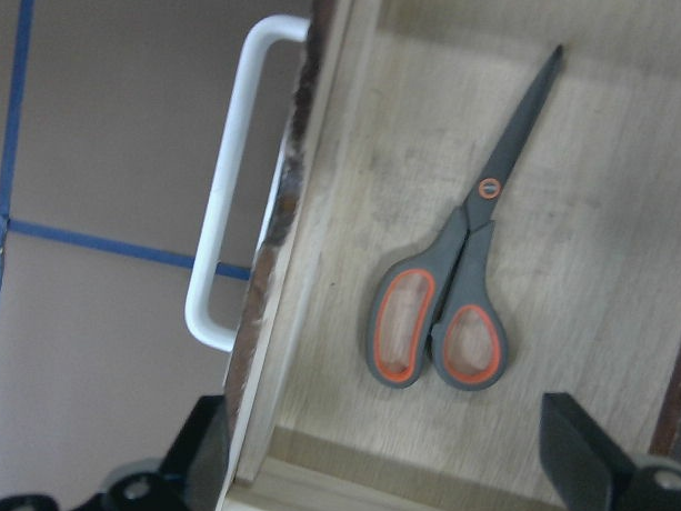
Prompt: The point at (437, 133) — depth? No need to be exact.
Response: 275 mm

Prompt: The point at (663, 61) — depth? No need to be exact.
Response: 266 mm

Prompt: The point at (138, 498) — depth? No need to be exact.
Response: 98 mm

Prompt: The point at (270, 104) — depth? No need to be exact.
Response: 395 mm

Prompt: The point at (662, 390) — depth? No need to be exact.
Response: 280 mm

